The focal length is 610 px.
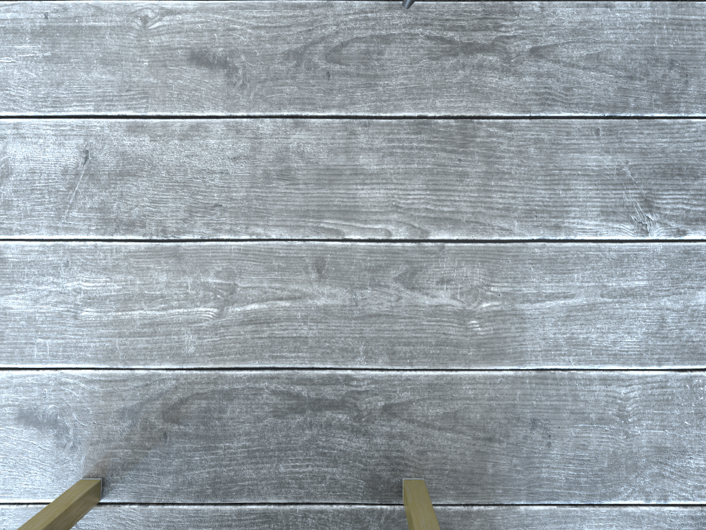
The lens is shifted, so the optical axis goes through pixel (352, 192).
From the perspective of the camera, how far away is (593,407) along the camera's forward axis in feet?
2.66

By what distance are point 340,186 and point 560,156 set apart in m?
0.31

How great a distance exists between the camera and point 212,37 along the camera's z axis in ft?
2.86

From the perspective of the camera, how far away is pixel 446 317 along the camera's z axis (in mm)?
824

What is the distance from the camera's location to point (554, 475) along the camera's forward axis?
0.80 m

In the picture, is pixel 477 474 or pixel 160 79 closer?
pixel 477 474

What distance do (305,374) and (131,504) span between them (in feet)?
0.93

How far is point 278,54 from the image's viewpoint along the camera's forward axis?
0.87m

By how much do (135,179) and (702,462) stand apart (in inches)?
33.6

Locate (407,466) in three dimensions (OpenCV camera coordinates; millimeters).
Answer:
(72, 362, 802)

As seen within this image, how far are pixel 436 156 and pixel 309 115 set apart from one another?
19 cm

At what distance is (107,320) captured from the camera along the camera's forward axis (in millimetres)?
824

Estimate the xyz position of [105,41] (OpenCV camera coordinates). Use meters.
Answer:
(-0.35, -0.22, 0.87)

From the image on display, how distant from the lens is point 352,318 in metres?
0.82

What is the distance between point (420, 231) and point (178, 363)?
37 centimetres

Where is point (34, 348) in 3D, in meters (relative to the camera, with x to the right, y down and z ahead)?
(-0.43, 0.21, 0.82)

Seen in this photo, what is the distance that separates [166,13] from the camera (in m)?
0.88

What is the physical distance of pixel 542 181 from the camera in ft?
2.78

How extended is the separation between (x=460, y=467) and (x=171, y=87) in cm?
65

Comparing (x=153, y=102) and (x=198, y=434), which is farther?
(x=153, y=102)

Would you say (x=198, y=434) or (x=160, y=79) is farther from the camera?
(x=160, y=79)
